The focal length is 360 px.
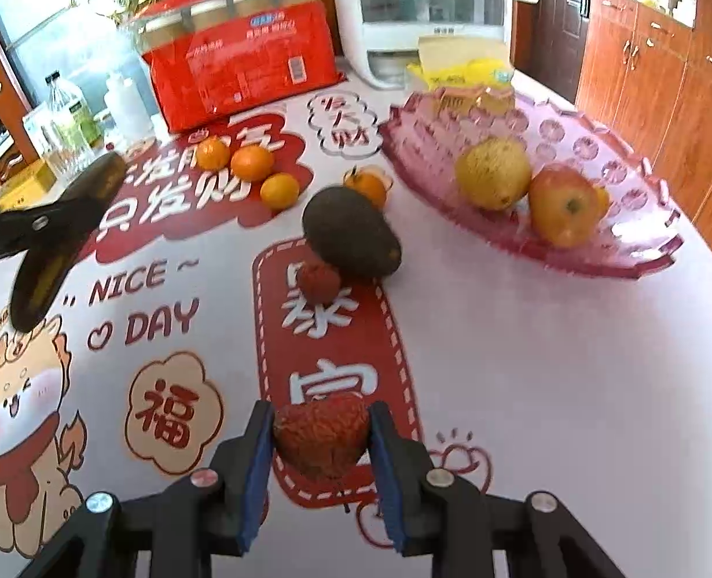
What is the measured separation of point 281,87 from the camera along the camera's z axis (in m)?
0.483

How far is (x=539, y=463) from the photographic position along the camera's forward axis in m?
0.175

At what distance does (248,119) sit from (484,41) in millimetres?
370

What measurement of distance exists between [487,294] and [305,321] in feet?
0.444

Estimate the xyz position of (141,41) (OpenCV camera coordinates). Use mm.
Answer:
(-294, -372, 349)

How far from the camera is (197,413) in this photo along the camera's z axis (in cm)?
20.8

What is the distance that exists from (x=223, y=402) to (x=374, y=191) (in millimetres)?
203

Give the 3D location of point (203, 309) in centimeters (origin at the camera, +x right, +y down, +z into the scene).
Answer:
(-12.0, 1.5, 26.0)

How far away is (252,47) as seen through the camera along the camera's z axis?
0.416 metres

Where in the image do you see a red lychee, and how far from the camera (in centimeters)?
(323, 440), 9.7 centimeters

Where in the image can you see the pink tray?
(624, 257)

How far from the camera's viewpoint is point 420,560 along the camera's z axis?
14.8cm

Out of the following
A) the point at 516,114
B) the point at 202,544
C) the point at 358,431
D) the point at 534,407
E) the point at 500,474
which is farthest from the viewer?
the point at 516,114

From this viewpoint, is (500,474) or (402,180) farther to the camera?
(402,180)

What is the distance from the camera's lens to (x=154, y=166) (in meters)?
0.421

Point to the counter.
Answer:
(521, 337)

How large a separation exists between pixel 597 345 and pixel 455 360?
0.388 ft

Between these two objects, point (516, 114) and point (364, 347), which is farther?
point (516, 114)

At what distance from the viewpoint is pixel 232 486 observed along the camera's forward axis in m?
0.072

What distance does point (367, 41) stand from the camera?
42.1 centimetres
